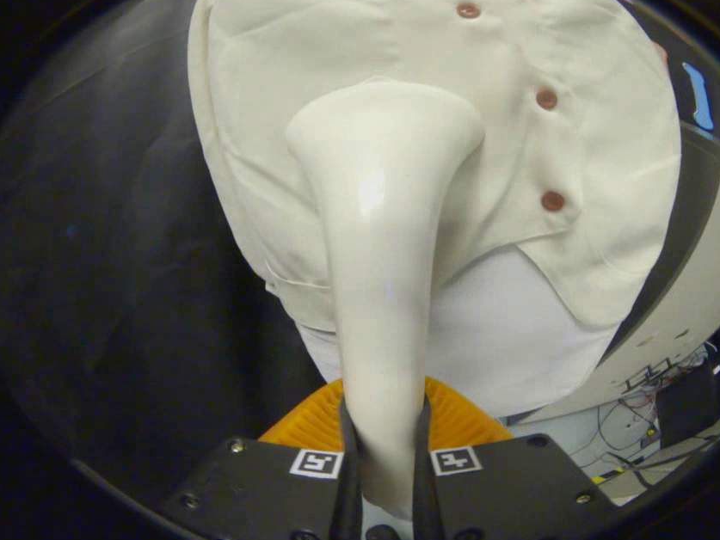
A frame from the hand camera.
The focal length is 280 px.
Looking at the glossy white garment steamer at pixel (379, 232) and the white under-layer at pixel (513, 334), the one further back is the white under-layer.
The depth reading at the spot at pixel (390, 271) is 9.2 centimeters.
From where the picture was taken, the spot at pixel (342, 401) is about 10.9 centimeters away.
